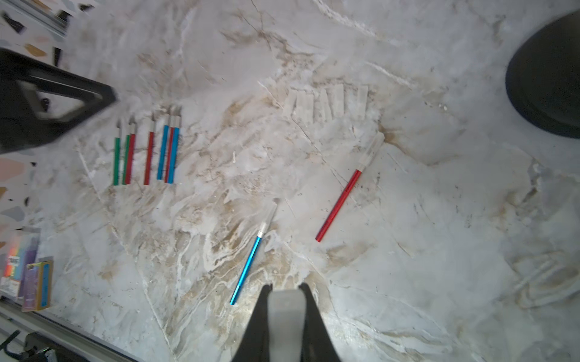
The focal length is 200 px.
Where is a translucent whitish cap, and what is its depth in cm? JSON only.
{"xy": [371, 151], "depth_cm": 23.9}
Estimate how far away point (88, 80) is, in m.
0.196
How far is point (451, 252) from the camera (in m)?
0.206
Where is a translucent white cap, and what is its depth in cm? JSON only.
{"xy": [264, 225], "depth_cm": 27.0}
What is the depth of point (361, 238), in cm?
23.7
